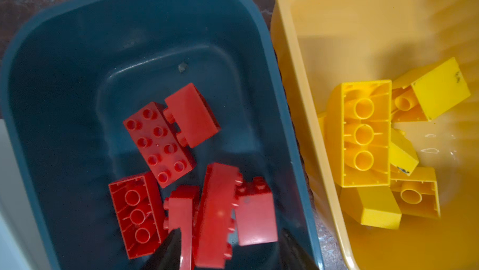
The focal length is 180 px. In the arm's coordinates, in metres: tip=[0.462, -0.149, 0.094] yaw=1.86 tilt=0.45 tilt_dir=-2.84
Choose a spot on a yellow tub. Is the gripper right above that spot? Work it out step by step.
Yellow tub: pixel (353, 30)
Where the gripper would land: (228, 210)
Offset right in the picture ≈ 0.115 m
Offset up in the picture ≈ 0.143 m
Picture right, in the arm's axes = (cos(yaw), sin(yaw)) = (cos(1.86), sin(1.86)) = (-0.285, 0.958)
Picture up, in the arm's axes = (-sin(yaw), cos(yaw)) = (-0.958, -0.285)
Move = offset right × picture right + offset up × picture up = 0.115 × (-0.285, 0.958) + 0.143 × (-0.958, -0.285) = (-0.170, 0.069) m
Goal = tip + move = (0.462, -0.149) + (-0.170, 0.069) = (0.292, -0.080) m
Length of the move = √((-0.170)² + 0.069²) = 0.183 m
Lined up (within 0.02 m)? 0.183 ≥ 0.02, so no
